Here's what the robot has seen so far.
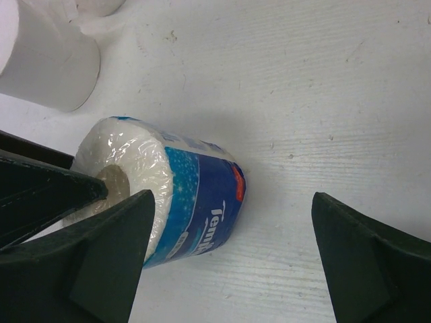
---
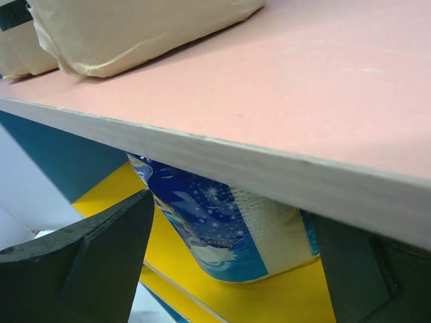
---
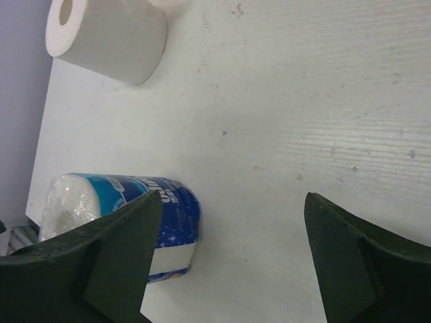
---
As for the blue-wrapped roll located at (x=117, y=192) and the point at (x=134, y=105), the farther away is the point at (x=134, y=105).
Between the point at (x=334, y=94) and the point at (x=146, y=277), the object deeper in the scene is the point at (x=334, y=94).
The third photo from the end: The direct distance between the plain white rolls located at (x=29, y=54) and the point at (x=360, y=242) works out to 0.366 metres.
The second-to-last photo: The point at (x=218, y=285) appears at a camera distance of 0.175 metres.
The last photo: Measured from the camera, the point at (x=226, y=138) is 0.290 metres away.
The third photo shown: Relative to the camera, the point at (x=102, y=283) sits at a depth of 0.087 metres.
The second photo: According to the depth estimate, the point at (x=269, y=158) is 0.045 metres from the camera.
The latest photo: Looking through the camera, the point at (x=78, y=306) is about 0.075 metres away.
